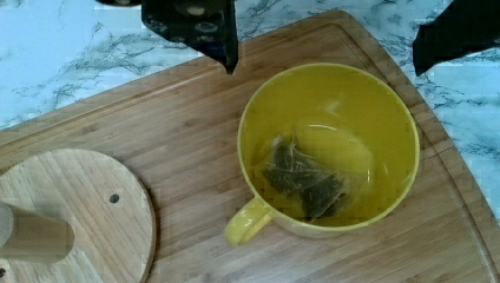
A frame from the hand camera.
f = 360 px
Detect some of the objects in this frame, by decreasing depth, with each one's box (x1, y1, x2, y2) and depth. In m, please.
- wooden cutting board: [0, 11, 500, 283]; 0.317 m
- yellow mug: [225, 64, 420, 246]; 0.280 m
- round wooden stand: [0, 149, 156, 283]; 0.267 m
- tea bag: [261, 136, 348, 221]; 0.265 m

